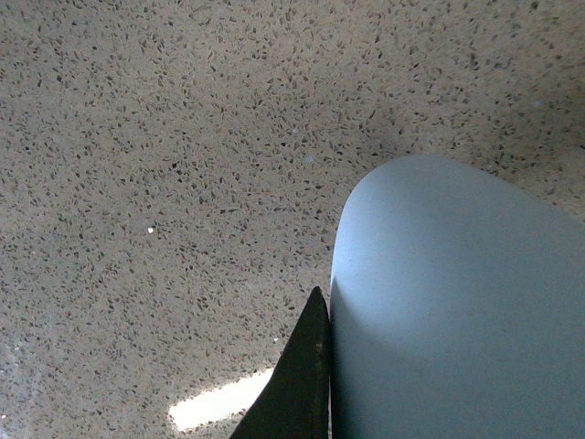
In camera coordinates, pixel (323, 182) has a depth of 6.8 inches.
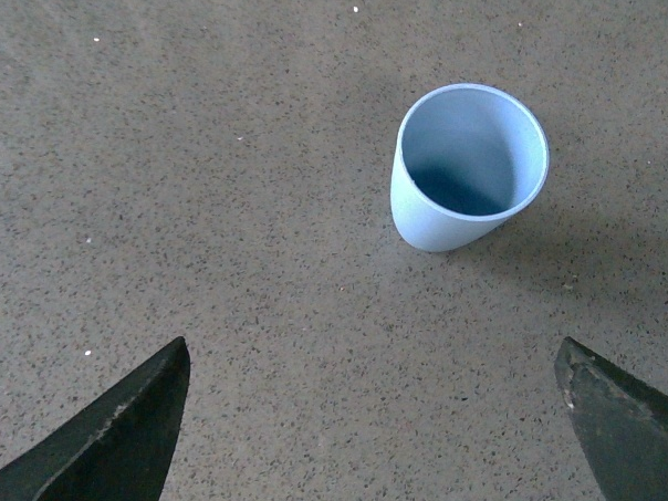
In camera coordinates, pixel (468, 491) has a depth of 10.7 inches.
